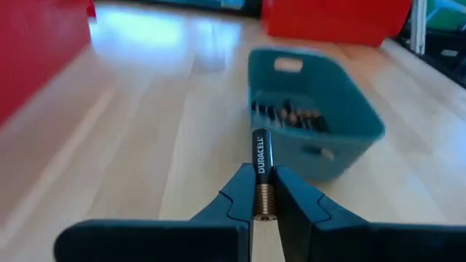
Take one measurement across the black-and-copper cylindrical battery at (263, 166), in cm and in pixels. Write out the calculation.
Actual span ≈ 3.8 cm
Endpoints: (262, 129), (265, 219)
Apparent span = √((265 - 262)² + (219 - 129)²) = 90 px
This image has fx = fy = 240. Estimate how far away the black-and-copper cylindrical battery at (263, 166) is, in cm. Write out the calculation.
Depth = focal length × actual span / apparent span = 240 × 3.8 / 90 = 10.1 cm
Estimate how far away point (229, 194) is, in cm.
7.4
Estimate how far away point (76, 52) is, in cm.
31.4
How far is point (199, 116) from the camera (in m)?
0.255
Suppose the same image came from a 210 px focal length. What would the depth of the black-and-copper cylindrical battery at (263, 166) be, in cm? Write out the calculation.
Depth = focal length × actual span / apparent span = 210 × 3.8 / 90 = 8.9 cm
